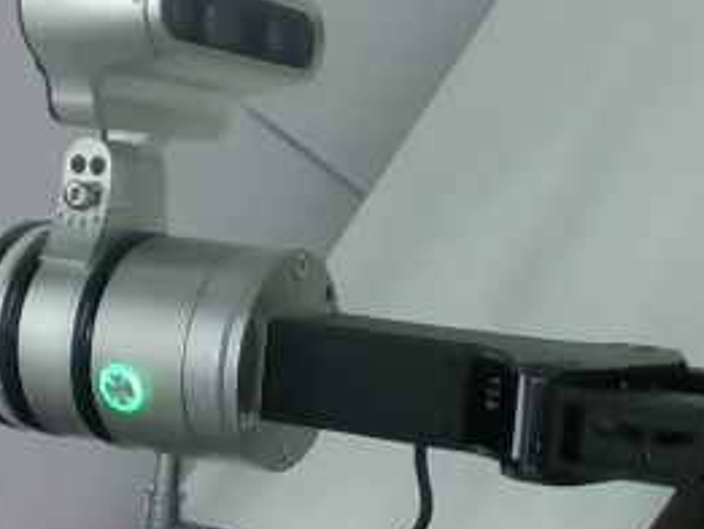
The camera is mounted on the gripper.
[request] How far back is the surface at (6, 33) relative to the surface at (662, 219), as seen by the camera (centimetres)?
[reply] approx. 35 cm
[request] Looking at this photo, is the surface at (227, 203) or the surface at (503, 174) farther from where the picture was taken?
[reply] the surface at (227, 203)
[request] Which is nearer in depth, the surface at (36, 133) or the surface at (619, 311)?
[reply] the surface at (619, 311)
